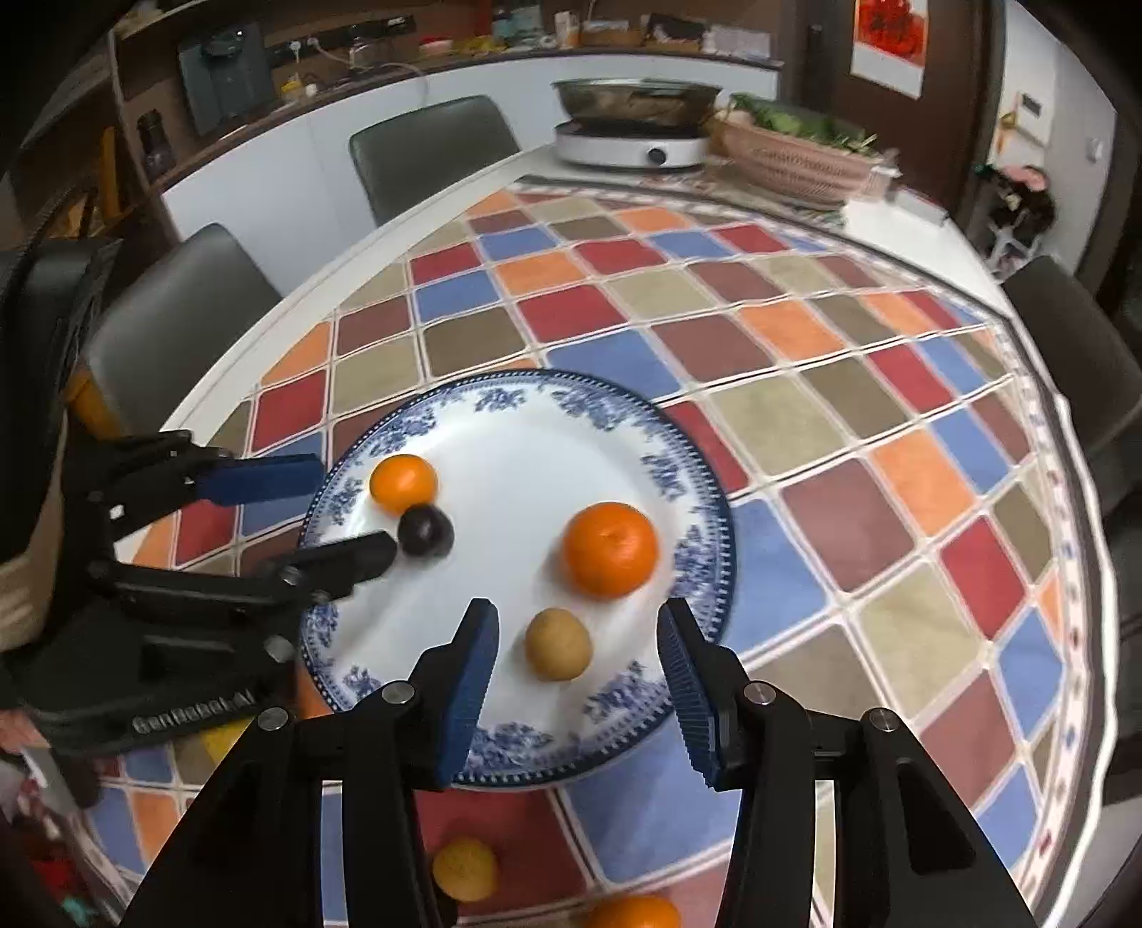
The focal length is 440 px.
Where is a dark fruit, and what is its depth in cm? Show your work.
Position in the image: (426, 533)
Edges: (425, 504), (425, 555)
Span in the image = 555 − 504 = 51 px
True span ≈ 2.3 cm
Distance from the camera = focal length × true span ÷ span in the image = 440 × 2.3 ÷ 51 = 19.8 cm
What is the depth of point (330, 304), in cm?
35.4
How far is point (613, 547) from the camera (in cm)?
16.5
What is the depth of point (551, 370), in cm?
24.9
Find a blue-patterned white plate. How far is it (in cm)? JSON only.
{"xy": [521, 449], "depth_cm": 23.0}
